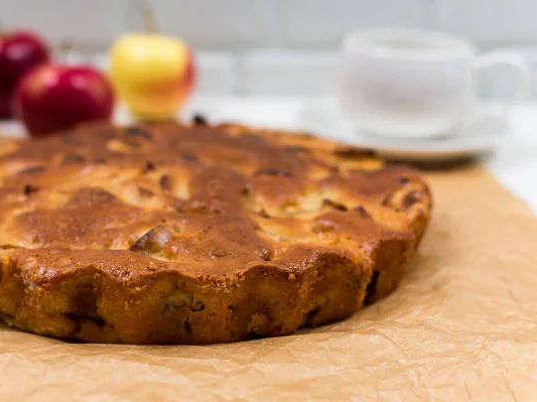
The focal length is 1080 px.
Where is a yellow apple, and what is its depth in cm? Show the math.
Location: (151, 74)
Opposite edges: (120, 37), (181, 106)
Size in pixels = √((181 - 120)² + (106 - 37)²) = 92 px
Physical size ≈ 6.9 cm
Distance from the camera = focal length × physical size / size in pixels = 1080 × 6.9 / 92 = 81.0 cm
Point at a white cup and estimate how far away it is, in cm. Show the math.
Location: (416, 82)
Opposite edges: (338, 80), (529, 82)
Size in pixels = √((529 - 338)² + (82 - 80)²) = 191 px
Physical size ≈ 12.6 cm
Distance from the camera = focal length × physical size / size in pixels = 1080 × 12.6 / 191 = 71.2 cm
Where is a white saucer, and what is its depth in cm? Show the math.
Location: (411, 148)
Opposite edges: (304, 126), (498, 144)
Size in pixels = √((498 - 304)² + (144 - 126)²) = 195 px
Physical size ≈ 12.8 cm
Distance from the camera = focal length × physical size / size in pixels = 1080 × 12.8 / 195 = 70.9 cm
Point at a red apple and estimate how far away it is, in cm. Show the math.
Location: (62, 98)
Opposite edges: (14, 104), (112, 91)
Size in pixels = √((112 - 14)² + (104 - 91)²) = 99 px
Physical size ≈ 7.0 cm
Distance from the camera = focal length × physical size / size in pixels = 1080 × 7.0 / 99 = 76.4 cm
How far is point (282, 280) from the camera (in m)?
0.505
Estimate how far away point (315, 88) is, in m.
0.880
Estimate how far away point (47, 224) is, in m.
0.537
